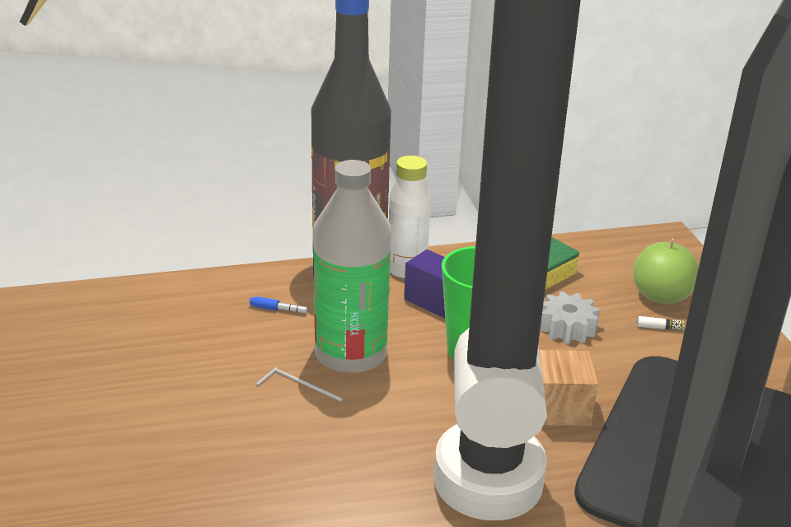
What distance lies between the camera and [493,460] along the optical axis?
2.633ft

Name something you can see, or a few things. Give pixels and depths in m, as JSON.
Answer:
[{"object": "bottle", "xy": [351, 274], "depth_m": 0.907}, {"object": "hex key", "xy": [300, 381], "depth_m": 0.948}]

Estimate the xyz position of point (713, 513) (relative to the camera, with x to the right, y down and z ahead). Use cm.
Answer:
(24.5, 19.3, 81.6)

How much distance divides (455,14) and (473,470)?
1771 millimetres

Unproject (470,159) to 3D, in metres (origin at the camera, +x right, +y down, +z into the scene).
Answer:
(0.194, -0.272, 2.757)

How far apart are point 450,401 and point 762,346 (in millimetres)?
278

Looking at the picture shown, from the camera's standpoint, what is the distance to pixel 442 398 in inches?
36.90

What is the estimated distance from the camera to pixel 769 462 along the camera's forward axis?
0.87 metres

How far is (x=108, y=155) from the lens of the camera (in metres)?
2.94

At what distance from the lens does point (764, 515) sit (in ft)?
2.68

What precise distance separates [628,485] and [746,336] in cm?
15.5

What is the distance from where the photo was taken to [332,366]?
3.169ft

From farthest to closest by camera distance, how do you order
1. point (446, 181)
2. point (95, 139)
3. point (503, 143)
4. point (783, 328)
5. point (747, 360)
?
point (95, 139) → point (446, 181) → point (783, 328) → point (747, 360) → point (503, 143)

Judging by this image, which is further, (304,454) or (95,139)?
(95,139)

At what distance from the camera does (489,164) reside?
2.233 feet

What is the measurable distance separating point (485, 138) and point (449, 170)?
6.468 feet

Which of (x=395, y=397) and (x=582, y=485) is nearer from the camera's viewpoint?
(x=582, y=485)

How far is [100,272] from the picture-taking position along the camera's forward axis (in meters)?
2.44
